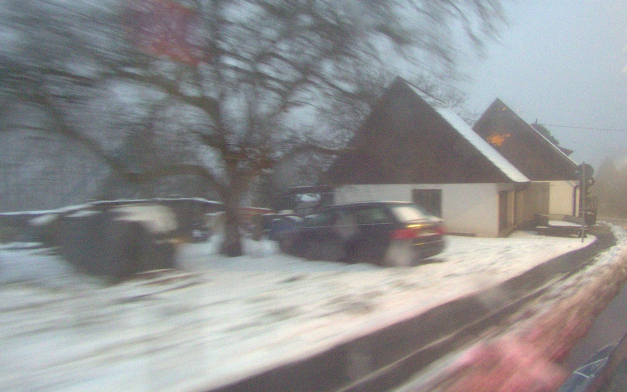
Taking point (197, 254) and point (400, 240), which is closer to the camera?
point (400, 240)

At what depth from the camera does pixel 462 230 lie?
669 inches

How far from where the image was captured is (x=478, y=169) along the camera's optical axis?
51.5ft

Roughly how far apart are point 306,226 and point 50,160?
6.86m

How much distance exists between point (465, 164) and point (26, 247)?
19.8 metres

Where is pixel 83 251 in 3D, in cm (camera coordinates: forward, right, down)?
(877, -584, 137)

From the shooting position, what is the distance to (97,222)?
25.3ft

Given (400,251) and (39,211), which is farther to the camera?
(39,211)

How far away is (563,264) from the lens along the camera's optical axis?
26.4 ft

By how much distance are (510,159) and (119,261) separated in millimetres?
19516

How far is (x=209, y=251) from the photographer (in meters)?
11.4

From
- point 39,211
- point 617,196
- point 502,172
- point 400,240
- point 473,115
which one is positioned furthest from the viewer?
point 617,196

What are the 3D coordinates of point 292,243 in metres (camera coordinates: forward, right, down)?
(9.16, -0.55, 1.19)

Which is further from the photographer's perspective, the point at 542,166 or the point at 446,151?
the point at 542,166

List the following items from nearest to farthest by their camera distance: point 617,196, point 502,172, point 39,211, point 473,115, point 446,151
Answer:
point 502,172, point 446,151, point 39,211, point 473,115, point 617,196

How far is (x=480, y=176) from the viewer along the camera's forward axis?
51.5ft

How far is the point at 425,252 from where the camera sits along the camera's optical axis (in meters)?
6.85

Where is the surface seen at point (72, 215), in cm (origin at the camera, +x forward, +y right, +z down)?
(1041, -727, 57)

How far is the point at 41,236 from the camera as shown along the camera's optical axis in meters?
15.0

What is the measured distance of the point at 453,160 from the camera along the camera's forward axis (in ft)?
53.5

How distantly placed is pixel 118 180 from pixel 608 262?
10764mm

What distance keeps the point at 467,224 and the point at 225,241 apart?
37.6 feet

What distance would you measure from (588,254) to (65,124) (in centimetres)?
1335
